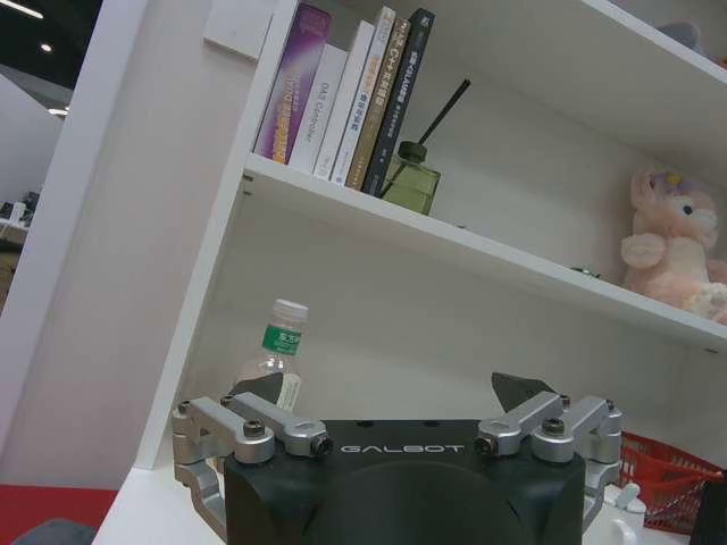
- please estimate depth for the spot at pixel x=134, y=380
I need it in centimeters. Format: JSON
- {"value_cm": 68.0}
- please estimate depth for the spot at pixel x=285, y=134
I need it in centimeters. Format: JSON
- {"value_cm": 53.2}
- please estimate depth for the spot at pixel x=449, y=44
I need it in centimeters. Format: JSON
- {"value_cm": 73.0}
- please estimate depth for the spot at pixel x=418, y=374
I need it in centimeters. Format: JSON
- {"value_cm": 78.9}
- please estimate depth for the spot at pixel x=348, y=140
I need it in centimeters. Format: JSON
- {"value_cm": 54.6}
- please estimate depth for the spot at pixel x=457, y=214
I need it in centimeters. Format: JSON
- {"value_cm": 79.3}
